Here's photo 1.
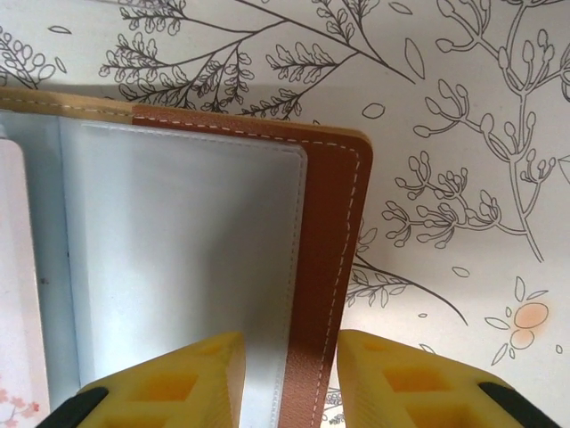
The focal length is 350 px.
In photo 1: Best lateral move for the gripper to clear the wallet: right.
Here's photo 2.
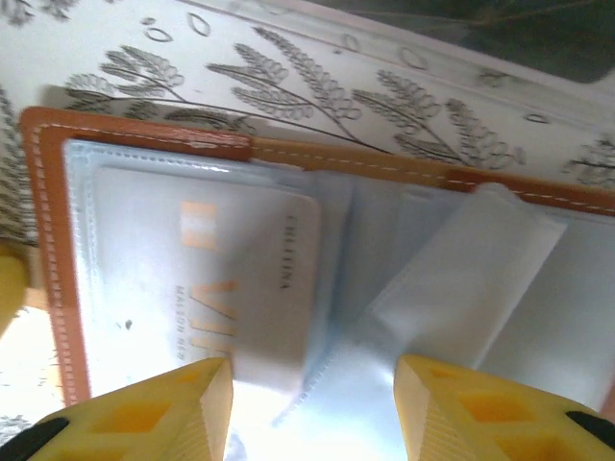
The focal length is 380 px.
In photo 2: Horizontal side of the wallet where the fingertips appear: right
